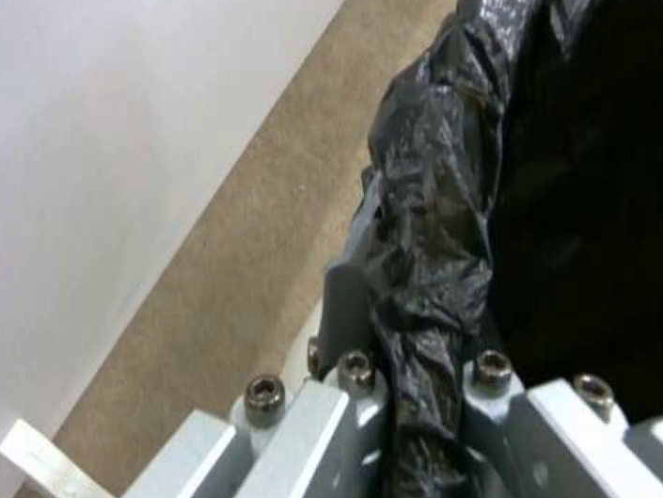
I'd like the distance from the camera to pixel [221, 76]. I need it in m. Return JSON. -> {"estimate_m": 0.504}
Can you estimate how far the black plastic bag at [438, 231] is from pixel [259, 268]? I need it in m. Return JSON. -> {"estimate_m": 0.521}
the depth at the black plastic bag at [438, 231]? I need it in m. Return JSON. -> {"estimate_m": 0.107}
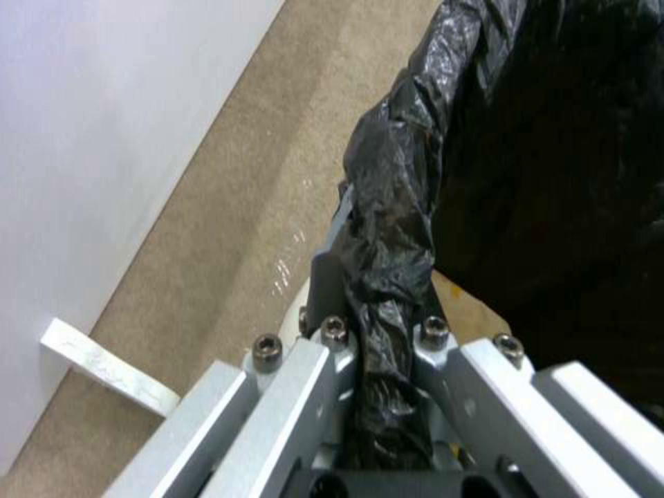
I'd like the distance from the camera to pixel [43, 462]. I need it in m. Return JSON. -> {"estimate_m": 0.405}
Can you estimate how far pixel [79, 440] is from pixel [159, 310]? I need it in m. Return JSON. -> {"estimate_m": 0.150}
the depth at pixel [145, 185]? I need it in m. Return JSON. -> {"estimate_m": 0.468}
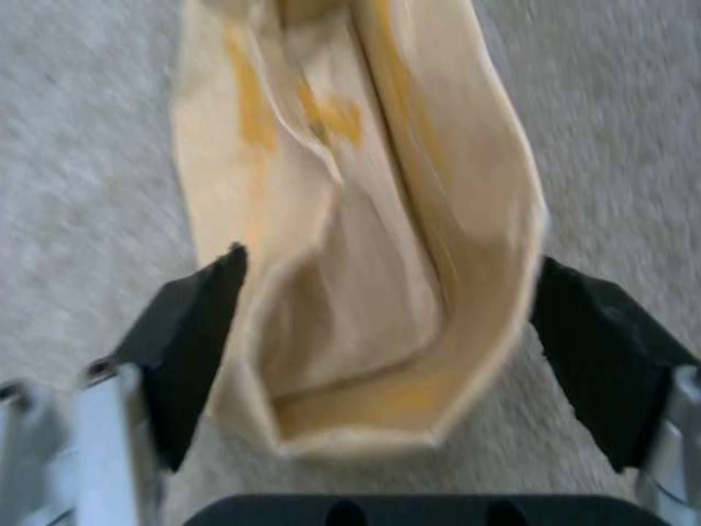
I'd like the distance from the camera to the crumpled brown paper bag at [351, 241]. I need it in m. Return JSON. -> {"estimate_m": 0.163}
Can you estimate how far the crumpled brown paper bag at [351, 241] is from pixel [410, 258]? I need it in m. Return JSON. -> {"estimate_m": 0.027}
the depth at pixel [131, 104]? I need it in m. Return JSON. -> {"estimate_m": 0.206}
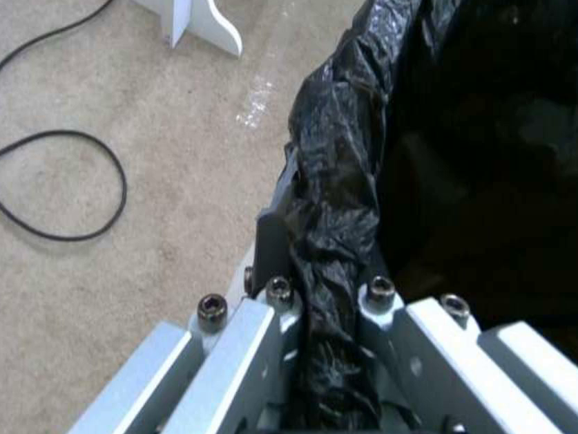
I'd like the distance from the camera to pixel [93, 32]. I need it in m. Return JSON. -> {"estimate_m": 0.731}
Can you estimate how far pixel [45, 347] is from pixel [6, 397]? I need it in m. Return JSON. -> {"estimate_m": 0.058}
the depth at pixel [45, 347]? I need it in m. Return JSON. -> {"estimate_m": 0.464}
